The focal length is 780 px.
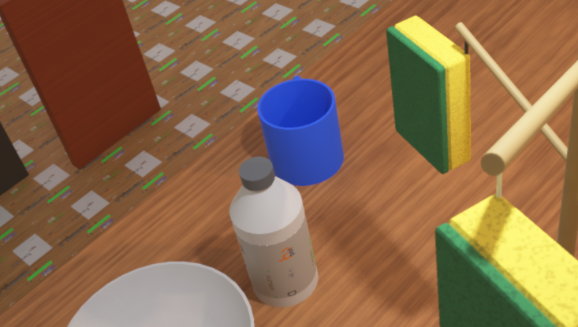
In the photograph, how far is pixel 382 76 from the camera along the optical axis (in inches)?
39.39

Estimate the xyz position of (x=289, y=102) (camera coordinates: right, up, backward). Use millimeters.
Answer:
(1, 71, -902)

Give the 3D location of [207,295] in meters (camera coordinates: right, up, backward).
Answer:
(-0.079, -0.129, -0.767)

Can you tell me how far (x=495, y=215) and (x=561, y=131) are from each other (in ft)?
2.04

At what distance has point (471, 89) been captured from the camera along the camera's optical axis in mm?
955

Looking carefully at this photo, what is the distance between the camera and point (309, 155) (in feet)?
2.79

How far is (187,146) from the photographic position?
84.21 inches

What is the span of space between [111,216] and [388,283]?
4.395 feet

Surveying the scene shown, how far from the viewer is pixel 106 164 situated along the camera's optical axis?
84.21 inches

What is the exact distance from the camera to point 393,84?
574 millimetres

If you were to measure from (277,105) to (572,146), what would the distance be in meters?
0.49

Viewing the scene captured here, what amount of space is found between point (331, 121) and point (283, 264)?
0.19 metres

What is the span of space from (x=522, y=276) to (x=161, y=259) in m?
0.60

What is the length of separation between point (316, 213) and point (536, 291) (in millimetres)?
579

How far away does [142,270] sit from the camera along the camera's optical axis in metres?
0.78

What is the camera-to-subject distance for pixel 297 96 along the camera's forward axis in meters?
0.90

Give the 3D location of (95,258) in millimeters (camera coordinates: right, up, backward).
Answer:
(-211, -104, -854)

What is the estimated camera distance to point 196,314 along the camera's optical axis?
2.521 ft
